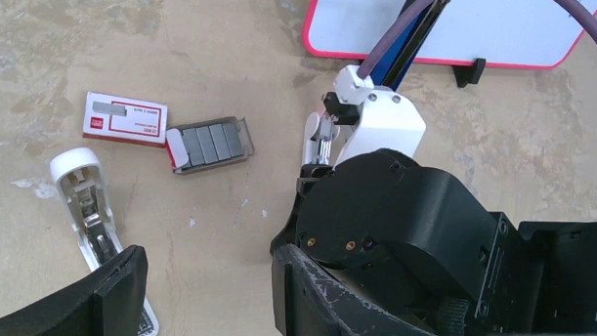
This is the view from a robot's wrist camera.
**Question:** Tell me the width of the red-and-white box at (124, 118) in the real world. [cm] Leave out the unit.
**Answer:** 3.6

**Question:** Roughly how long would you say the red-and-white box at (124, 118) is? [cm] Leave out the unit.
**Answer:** 6.7

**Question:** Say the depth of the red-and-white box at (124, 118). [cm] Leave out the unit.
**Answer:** 35.6

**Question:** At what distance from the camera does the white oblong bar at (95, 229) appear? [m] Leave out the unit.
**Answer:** 0.305

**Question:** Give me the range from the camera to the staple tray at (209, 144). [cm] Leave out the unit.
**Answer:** 38.5

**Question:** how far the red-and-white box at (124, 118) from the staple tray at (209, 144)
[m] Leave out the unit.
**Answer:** 0.078

